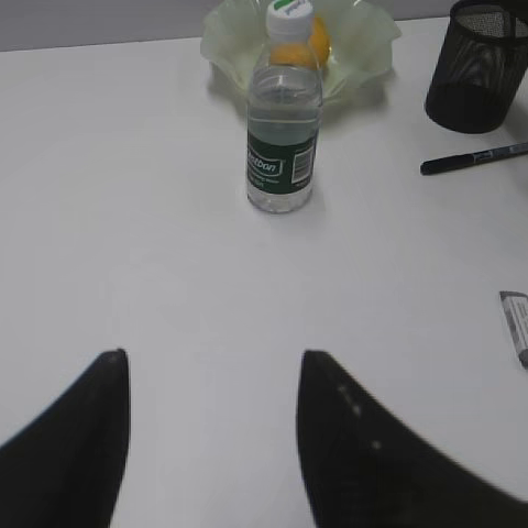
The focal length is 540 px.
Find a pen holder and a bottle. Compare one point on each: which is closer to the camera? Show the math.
Pen holder: pixel (490, 44), depth ≈ 47.0 cm
Bottle: pixel (284, 107), depth ≈ 39.9 cm
Depths: 39.9 < 47.0
Closer: bottle
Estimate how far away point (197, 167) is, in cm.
51.8
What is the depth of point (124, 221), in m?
0.48
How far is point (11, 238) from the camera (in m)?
0.47
